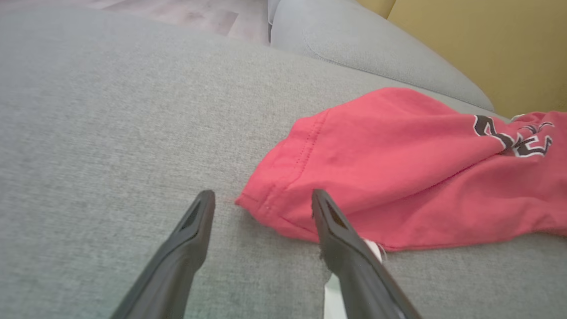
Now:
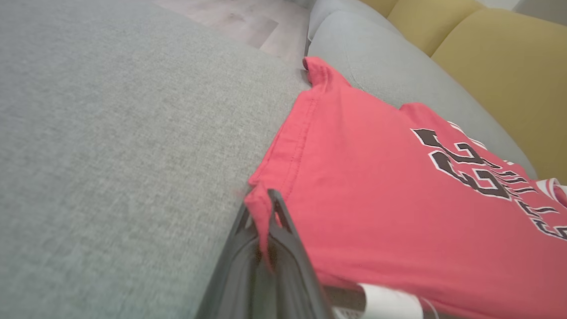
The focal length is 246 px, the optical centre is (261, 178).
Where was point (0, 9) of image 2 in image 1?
[4, 36]
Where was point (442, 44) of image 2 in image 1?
[396, 3]
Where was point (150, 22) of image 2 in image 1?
[122, 27]
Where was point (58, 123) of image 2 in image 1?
[81, 98]
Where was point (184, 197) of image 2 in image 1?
[176, 128]
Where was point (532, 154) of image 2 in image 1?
[487, 85]
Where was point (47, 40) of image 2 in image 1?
[51, 51]
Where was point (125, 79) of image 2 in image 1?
[116, 67]
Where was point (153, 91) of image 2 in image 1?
[139, 71]
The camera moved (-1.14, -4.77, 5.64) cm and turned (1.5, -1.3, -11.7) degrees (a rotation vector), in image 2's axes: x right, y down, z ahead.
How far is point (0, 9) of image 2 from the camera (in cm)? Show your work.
Same point in image 1: (4, 36)
Lens distortion: too large to triangulate
Depth ≈ 16.5 cm
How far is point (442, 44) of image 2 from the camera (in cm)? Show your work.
Same point in image 1: (396, 3)
Lens distortion: too large to triangulate
Depth ≈ 123.9 cm
